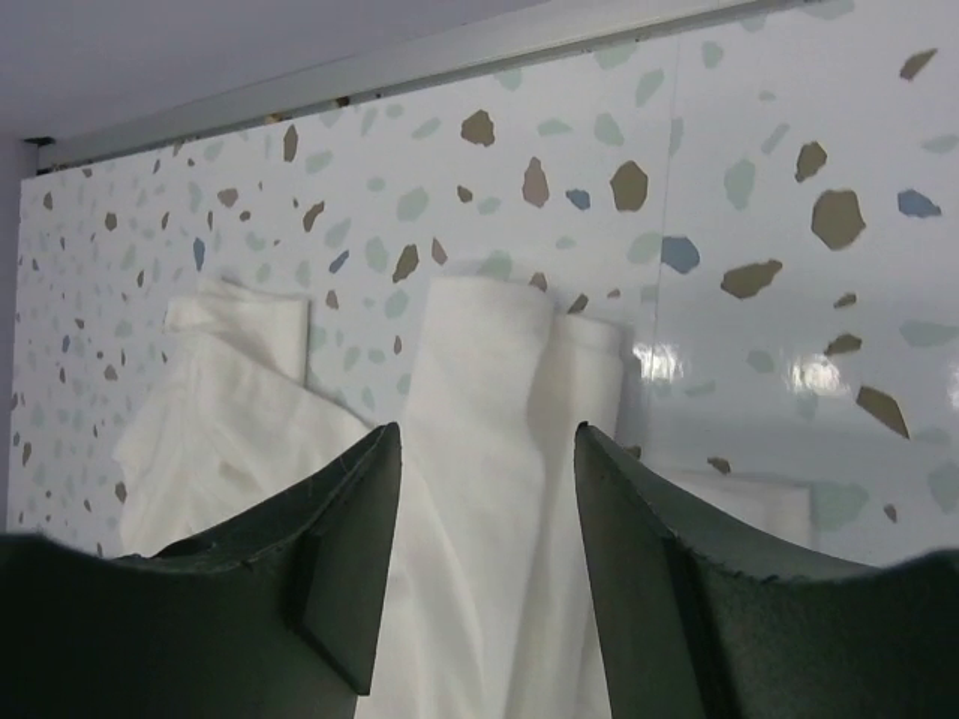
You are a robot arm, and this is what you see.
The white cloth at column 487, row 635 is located 10.9 centimetres from the end effector's fingertips.
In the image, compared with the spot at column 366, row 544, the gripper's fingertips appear higher.
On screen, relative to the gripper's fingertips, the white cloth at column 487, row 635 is lower.
